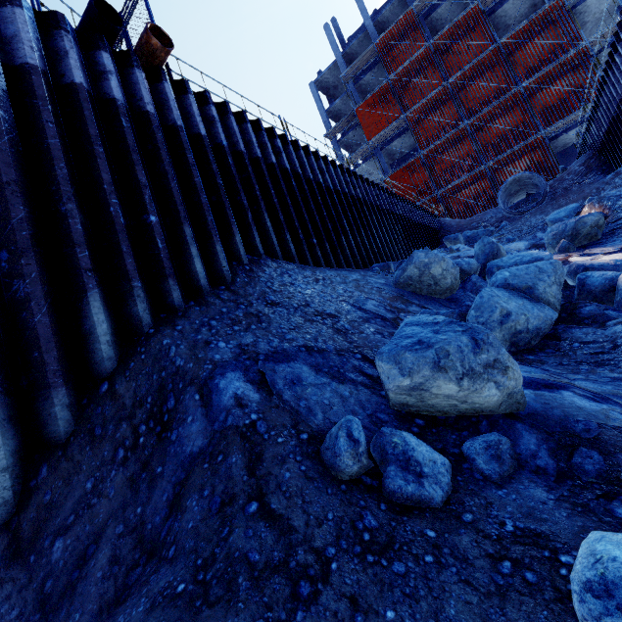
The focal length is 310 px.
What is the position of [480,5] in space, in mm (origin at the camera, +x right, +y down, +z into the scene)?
(13273, -23979, 24554)

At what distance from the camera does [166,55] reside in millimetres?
5590

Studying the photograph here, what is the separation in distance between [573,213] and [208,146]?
13.2m

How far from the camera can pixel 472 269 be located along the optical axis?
7412 mm

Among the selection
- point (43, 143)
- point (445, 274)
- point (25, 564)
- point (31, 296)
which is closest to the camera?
point (25, 564)

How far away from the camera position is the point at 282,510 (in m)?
2.02

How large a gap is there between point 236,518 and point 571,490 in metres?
2.06

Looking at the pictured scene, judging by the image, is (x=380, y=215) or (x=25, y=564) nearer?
(x=25, y=564)

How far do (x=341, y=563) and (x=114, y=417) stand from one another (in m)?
2.55

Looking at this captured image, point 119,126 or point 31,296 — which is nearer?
point 31,296

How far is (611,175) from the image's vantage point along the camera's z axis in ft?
40.3

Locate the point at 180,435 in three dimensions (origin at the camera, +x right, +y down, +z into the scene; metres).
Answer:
(-1.19, 1.13, 2.85)

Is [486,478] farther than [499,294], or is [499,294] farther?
[499,294]

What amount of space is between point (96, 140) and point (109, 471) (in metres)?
4.19

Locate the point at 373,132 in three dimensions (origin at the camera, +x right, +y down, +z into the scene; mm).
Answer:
(6117, -17464, 30647)

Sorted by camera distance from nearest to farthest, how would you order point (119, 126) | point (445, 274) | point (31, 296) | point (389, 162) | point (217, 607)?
1. point (217, 607)
2. point (31, 296)
3. point (119, 126)
4. point (445, 274)
5. point (389, 162)

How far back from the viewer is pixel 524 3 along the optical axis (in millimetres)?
26013

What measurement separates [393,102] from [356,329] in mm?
32626

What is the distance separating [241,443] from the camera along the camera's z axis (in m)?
2.54

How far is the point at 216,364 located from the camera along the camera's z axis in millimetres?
3374

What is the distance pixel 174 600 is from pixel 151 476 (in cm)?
114

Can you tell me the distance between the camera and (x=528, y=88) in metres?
23.4

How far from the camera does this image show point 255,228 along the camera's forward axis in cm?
615
